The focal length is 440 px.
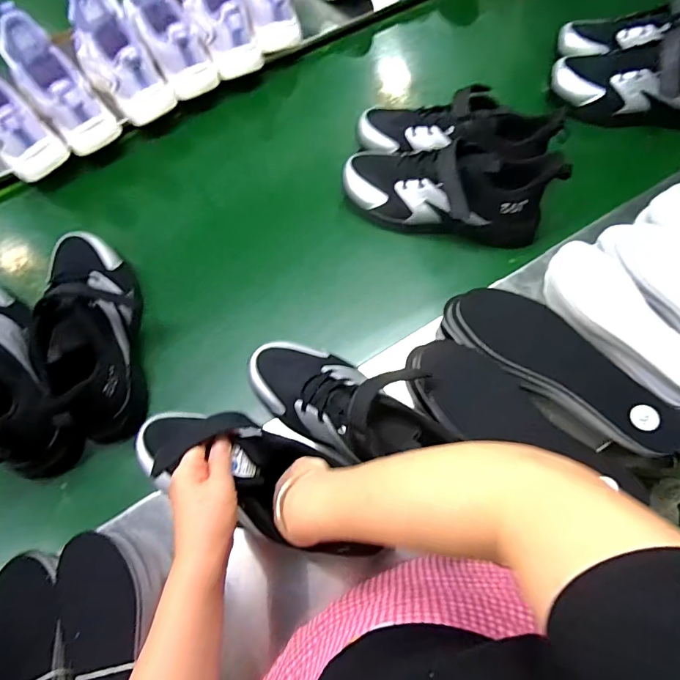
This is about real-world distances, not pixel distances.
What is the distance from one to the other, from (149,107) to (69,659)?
2.442 ft

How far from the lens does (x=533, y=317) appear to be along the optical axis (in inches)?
20.18

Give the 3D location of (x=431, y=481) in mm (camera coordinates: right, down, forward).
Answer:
(58, 89, 279)

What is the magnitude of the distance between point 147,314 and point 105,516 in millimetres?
262

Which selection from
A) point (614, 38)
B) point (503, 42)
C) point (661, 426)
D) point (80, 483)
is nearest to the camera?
point (661, 426)

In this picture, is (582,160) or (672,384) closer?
(672,384)

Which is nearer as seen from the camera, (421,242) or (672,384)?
(672,384)

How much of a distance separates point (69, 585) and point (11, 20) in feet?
2.426

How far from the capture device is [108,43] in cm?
69.6

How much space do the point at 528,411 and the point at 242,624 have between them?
407 mm

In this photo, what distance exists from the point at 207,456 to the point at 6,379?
0.284 metres

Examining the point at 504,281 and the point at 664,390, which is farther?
the point at 504,281

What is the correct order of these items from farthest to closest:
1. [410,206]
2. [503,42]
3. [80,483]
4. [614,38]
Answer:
[503,42], [614,38], [410,206], [80,483]

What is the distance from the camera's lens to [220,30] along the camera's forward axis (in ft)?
2.264

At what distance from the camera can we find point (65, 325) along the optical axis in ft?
1.684

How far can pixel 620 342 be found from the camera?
0.517 meters

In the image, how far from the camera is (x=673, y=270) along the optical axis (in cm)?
54.8

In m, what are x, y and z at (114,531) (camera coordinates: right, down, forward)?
(-0.247, 0.210, 0.486)

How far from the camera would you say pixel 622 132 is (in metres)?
0.784

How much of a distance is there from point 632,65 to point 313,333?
2.113ft

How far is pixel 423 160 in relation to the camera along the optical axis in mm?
611

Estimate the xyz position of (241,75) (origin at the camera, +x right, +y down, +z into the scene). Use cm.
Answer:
(-17.0, -45.4, 76.4)

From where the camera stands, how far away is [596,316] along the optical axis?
0.534m
